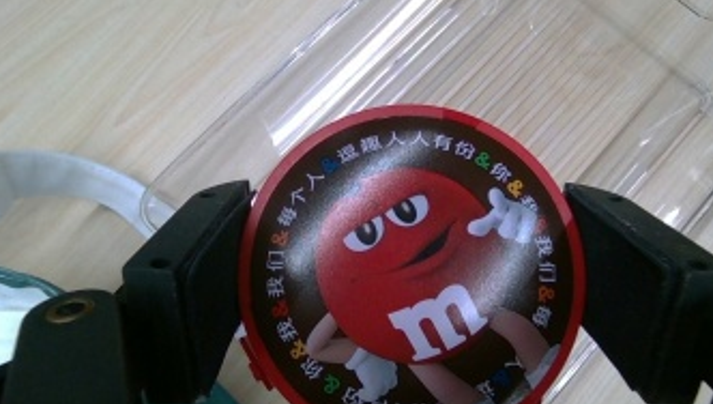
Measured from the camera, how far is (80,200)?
0.853 ft

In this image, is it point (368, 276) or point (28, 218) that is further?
point (28, 218)

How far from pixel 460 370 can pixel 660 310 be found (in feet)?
0.111

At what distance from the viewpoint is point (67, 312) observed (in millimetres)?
71

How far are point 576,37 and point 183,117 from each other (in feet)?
0.763

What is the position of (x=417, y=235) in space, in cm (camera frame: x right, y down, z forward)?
(1.1, 0.6, 8.6)

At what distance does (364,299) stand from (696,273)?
53 mm

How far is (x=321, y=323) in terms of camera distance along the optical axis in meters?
0.084

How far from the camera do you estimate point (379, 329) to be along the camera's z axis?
0.272 feet

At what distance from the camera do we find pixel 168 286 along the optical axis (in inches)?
2.74

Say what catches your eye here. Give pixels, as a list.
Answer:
- clear tray [479, 54]

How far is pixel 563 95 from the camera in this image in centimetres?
26.3

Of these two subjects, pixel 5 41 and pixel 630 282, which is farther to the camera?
pixel 5 41

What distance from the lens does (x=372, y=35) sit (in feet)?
0.905

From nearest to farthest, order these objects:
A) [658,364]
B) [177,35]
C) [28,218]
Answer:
1. [658,364]
2. [28,218]
3. [177,35]

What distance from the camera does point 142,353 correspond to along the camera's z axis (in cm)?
7.3

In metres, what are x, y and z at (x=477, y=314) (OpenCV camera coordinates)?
(0.022, 0.020, 0.083)

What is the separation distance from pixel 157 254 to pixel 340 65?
0.715 ft
